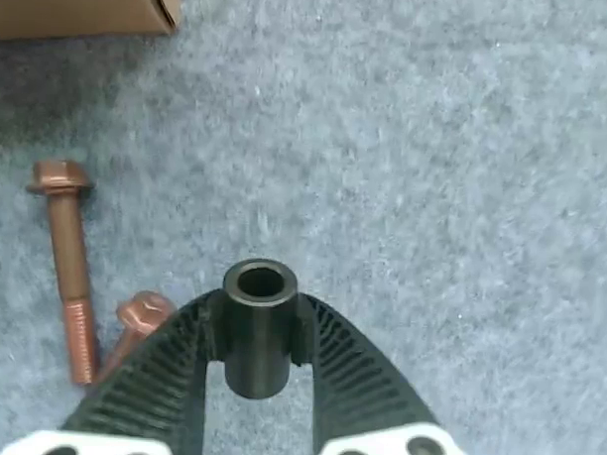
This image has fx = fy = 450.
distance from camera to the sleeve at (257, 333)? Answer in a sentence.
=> Looking through the camera, the sleeve at (257, 333) is about 0.111 m away.
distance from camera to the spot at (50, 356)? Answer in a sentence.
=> Looking through the camera, the spot at (50, 356) is about 0.156 m away.
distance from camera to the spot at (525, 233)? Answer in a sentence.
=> Looking through the camera, the spot at (525, 233) is about 0.152 m away.
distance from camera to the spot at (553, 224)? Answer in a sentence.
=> Looking through the camera, the spot at (553, 224) is about 0.152 m away.
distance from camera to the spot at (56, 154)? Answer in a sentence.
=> Looking through the camera, the spot at (56, 154) is about 0.159 m away.
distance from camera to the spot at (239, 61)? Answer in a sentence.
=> Looking through the camera, the spot at (239, 61) is about 0.158 m away.
